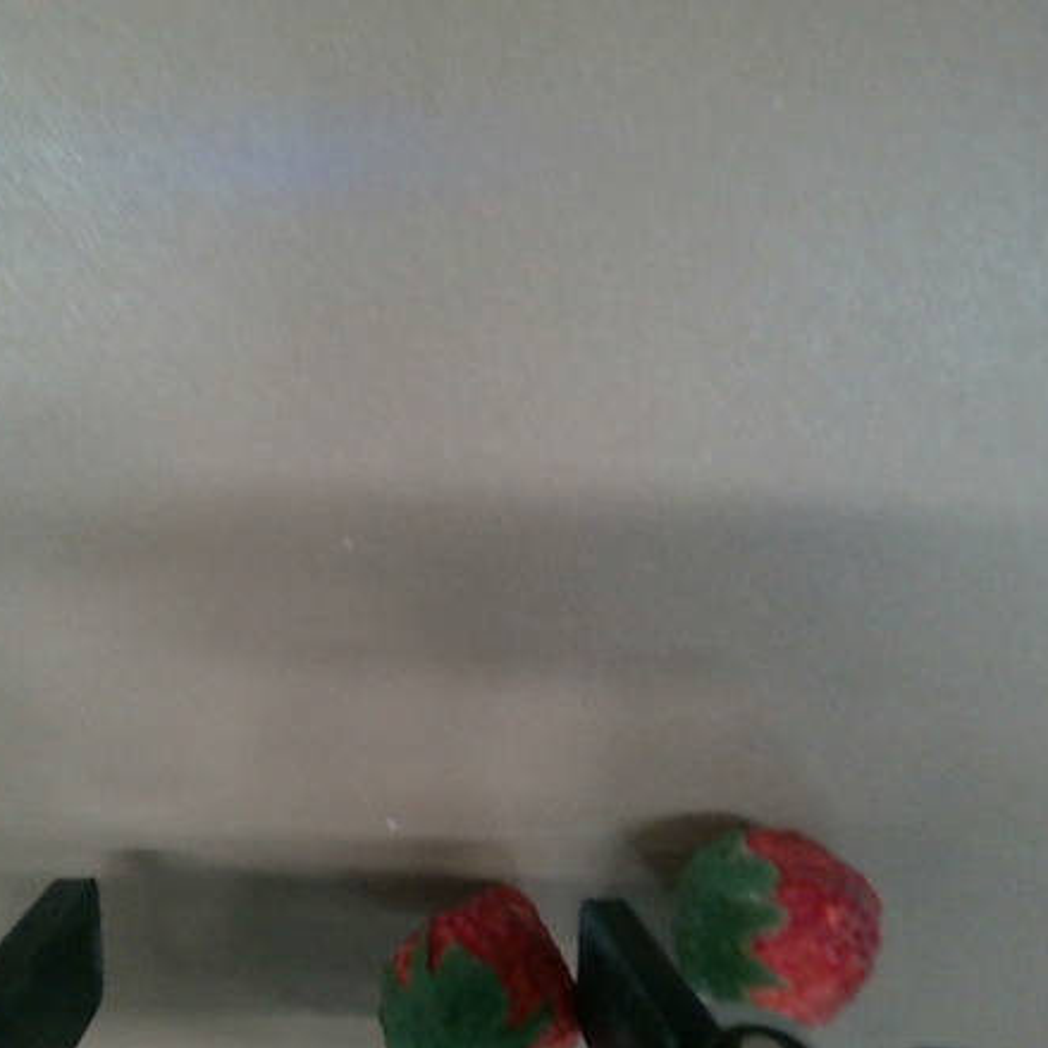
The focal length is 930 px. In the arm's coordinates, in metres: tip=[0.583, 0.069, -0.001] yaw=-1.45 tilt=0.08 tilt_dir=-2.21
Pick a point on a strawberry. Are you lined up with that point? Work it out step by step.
Strawberry: pixel (476, 994)
Spot straight below the gripper: (350, 907)
Offset right in the image: about 0.018 m
Offset up in the image: about 0.000 m
Image right, in the arm's axes = (cos(yaw), sin(yaw)) = (cos(-1.45), sin(-1.45)) = (0.121, -0.993)
Image up, in the arm's axes = (-sin(yaw), cos(yaw)) = (0.993, 0.121)
Move = offset right * image right + offset up * image up = 0.018 * (0.121, -0.993) + 0.000 * (0.993, 0.121) = (0.002, -0.018) m
New position = tip + move = (0.583, 0.069) + (0.002, -0.018) = (0.585, 0.051) m
Length of the move = sqrt(0.002^2 + (-0.018)^2) = 0.018 m
Lined up (within 0.02 m)? 0.018 < 0.02, so yes
